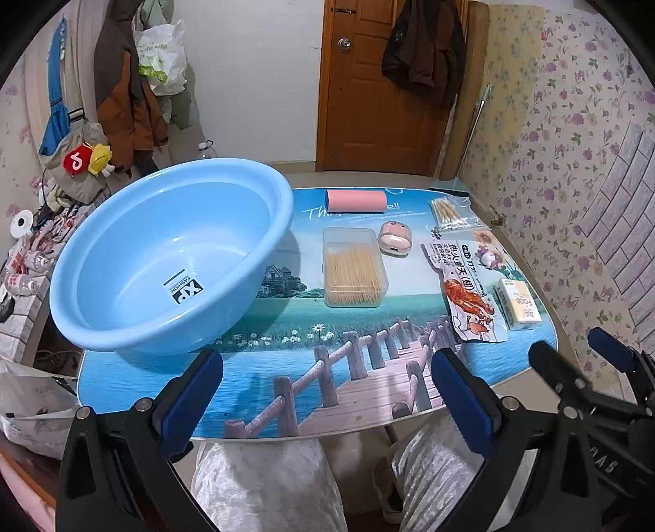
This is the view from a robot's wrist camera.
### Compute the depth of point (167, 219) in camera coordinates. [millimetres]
272 millimetres

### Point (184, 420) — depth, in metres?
0.066 metres

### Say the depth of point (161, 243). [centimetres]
27.3 centimetres

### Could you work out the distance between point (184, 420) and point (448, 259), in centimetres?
31.3 centimetres

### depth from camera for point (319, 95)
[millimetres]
1201 millimetres

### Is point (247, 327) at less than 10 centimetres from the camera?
nope

